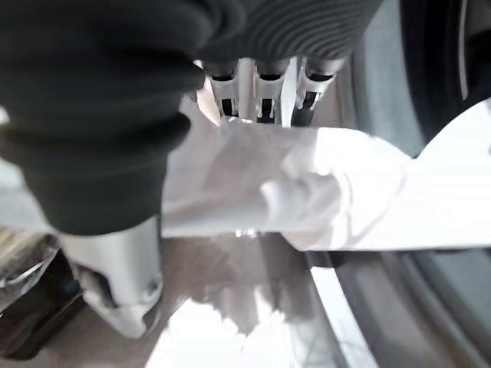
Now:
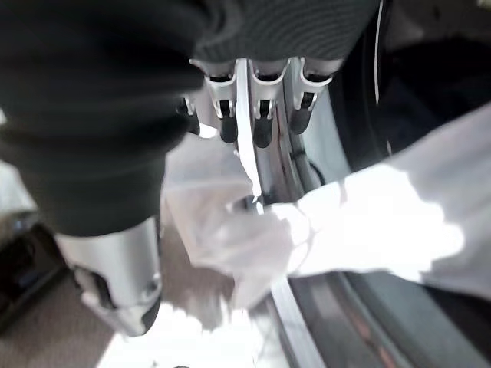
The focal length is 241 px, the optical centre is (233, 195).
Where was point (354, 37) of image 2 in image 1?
on the gripper
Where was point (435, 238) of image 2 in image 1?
out of view
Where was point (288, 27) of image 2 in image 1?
on the gripper
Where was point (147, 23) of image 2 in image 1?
on the gripper
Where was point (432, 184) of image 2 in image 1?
out of view
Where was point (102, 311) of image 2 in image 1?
on the gripper
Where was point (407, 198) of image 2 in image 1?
out of view
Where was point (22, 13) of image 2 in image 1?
on the gripper
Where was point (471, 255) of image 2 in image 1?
out of view
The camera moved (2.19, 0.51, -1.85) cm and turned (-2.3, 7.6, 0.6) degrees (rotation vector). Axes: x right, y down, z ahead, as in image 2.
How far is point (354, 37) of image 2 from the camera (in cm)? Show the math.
In image 1: it moves with the camera, so can't triangulate
Estimated depth ≈ 6.7 cm
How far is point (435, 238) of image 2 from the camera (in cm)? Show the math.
In image 1: out of view, so can't triangulate
Estimated depth ≈ 16.4 cm
